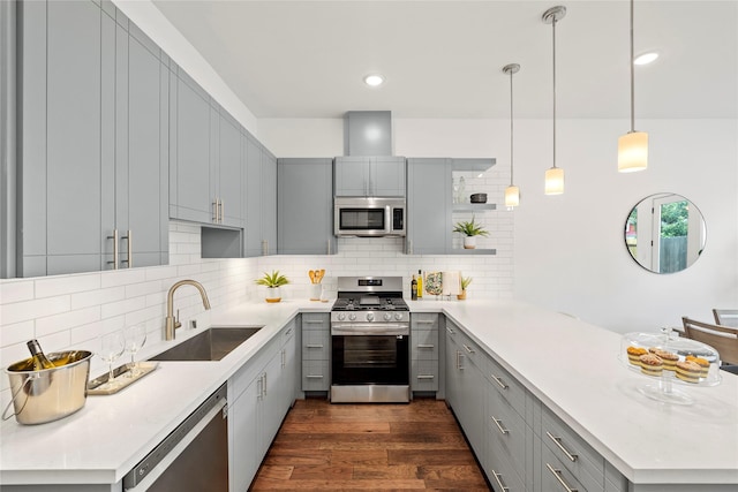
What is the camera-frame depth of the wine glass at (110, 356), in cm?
134.6
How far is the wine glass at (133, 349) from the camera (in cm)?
141.4
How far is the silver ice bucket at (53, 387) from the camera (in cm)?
106.8
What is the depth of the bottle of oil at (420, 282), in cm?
359.4
